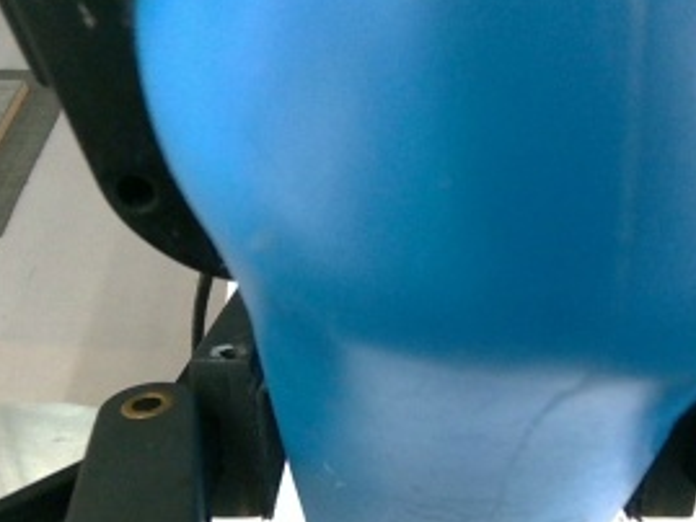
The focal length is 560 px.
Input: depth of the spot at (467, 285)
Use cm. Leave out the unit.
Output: 4.2
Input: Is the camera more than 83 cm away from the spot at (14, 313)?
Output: Yes
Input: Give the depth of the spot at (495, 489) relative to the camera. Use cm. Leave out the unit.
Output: 6.4
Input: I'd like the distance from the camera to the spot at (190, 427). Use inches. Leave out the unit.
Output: 2.7
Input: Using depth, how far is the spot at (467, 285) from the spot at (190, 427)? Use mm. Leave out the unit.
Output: 42
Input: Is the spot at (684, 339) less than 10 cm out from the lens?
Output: Yes
